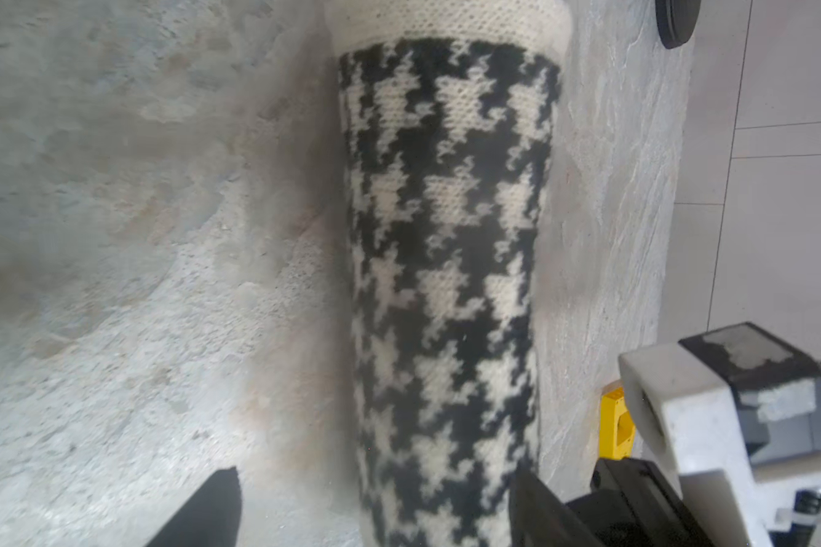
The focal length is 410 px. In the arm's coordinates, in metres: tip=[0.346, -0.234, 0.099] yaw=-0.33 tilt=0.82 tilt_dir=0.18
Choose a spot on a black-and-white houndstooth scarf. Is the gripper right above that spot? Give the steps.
Black-and-white houndstooth scarf: at (452, 40)
Spot straight below the gripper: (227, 365)
Gap right in the picture ≈ 0.042 m
Gap up in the picture ≈ 0.103 m
Picture right, in the arm's axes = (cos(yaw), sin(yaw)) = (cos(-0.33), sin(-0.33)) = (0.946, -0.324)
Picture up, in the arm's axes = (-sin(yaw), cos(yaw)) = (0.324, 0.946)
Move = gap right × picture right + gap up × picture up = 0.042 × (0.946, -0.324) + 0.103 × (0.324, 0.946) = (0.073, 0.084) m
Goal = tip + move = (0.346, -0.234) + (0.073, 0.084) = (0.419, -0.150) m
Distance to move = √(0.073² + 0.084²) = 0.111 m
Lined up (within 0.02 m)? 0.111 ≥ 0.02, so no
